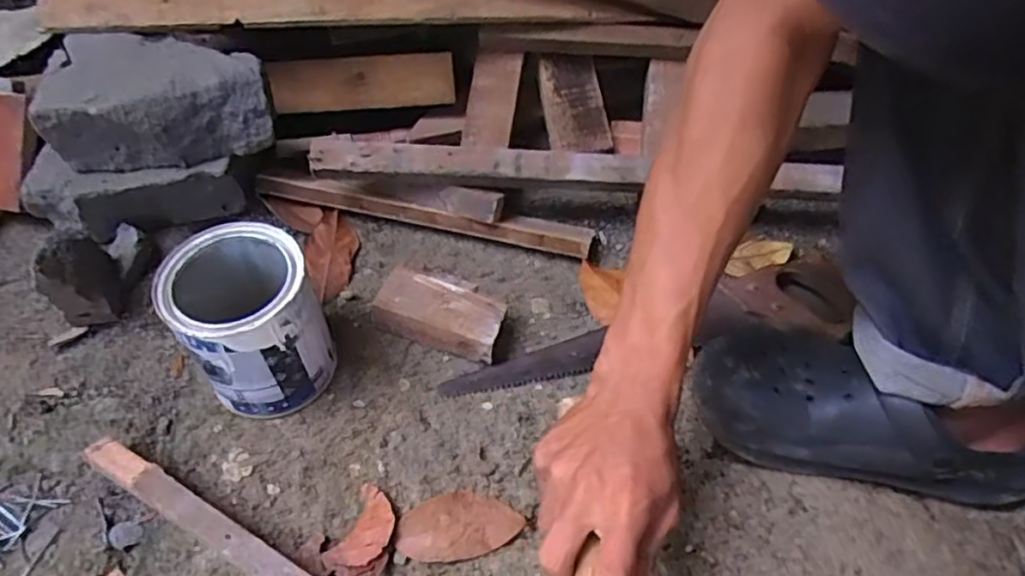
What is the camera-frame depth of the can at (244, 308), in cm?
54.3
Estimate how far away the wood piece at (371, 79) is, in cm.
72.0
